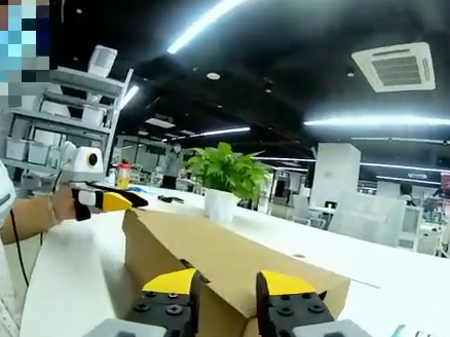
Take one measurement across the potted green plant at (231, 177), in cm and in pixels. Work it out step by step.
Physical size ≈ 27.3 cm
Edges: (205, 187), (265, 165)
Size in the image = √((265 - 205)² + (187 - 165)²) = 64 px
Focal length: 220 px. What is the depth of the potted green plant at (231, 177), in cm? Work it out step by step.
Distance = focal length × physical size / size in the image = 220 × 27.3 / 64 = 93.8 cm
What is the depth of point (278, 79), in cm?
307.6
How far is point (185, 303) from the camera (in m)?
0.073
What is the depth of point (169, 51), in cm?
266.0
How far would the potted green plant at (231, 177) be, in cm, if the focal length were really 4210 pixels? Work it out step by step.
Distance = focal length × physical size / size in the image = 4210 × 27.3 / 64 = 1795.8 cm
